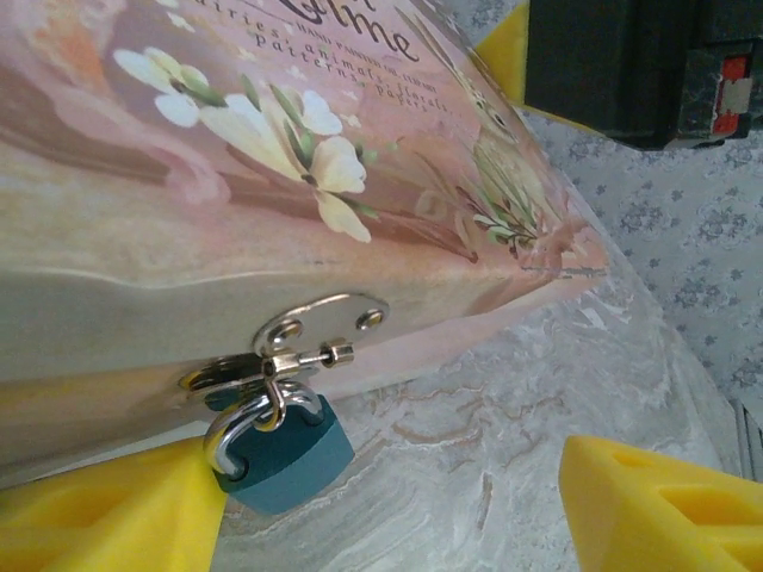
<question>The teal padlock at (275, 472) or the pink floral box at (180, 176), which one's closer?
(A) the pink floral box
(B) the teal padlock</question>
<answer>(A)</answer>
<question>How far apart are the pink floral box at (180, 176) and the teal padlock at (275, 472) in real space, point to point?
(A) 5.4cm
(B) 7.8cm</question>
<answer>(A)</answer>
